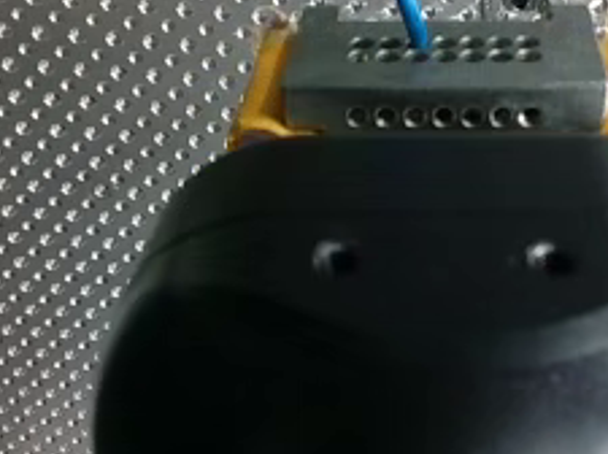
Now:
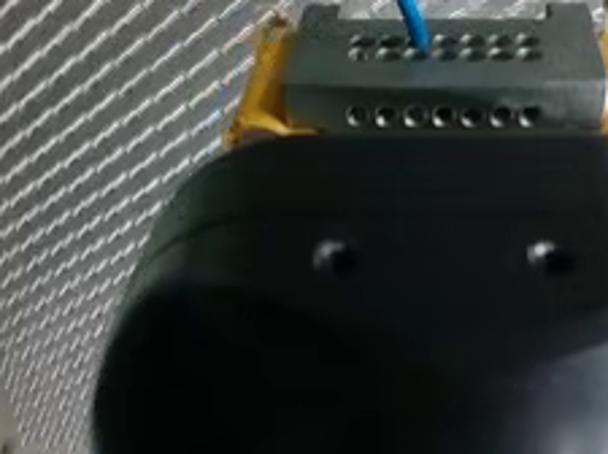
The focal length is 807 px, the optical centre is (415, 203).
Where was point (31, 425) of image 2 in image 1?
out of view
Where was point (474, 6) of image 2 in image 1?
hidden
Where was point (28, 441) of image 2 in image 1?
out of view
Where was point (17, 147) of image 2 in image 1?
out of view
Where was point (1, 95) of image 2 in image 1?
out of view
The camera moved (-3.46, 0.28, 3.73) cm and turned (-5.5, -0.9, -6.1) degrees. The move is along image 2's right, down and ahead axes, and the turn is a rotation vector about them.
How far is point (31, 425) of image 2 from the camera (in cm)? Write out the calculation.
In image 1: out of view, so can't triangulate
Depth ≈ 69.3 cm
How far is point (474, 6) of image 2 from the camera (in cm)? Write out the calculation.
In image 1: hidden, so can't triangulate
Depth ≈ 42.4 cm
